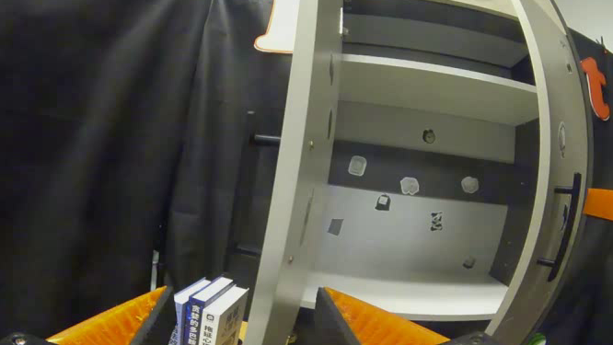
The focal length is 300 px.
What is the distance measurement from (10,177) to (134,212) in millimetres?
320

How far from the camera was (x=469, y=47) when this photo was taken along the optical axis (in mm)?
558

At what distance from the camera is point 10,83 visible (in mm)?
252

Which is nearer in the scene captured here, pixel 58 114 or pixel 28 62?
pixel 28 62

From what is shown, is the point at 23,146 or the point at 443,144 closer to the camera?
the point at 23,146

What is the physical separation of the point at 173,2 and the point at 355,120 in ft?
1.953

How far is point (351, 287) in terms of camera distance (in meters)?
0.523

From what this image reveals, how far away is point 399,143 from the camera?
661mm

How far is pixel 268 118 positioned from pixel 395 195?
0.399m

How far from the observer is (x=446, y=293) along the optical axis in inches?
19.89

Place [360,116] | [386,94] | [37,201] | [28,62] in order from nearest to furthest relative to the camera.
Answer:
[28,62] < [37,201] < [386,94] < [360,116]

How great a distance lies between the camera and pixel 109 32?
43.0cm

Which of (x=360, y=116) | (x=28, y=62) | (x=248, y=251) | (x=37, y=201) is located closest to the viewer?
(x=28, y=62)

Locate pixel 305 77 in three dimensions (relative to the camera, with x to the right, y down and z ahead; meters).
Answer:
(0.001, -0.067, 0.176)

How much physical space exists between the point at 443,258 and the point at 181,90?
825mm

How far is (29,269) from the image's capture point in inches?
11.95

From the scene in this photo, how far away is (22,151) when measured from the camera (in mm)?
297

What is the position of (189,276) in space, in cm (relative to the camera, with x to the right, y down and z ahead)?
(-31.7, 33.9, 73.5)

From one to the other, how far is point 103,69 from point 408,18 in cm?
61.9

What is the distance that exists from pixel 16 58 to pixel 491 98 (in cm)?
84.2

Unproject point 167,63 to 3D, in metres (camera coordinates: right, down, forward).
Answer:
(-0.344, -0.318, 0.641)

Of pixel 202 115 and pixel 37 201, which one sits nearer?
pixel 37 201

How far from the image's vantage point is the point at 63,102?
1.197 feet
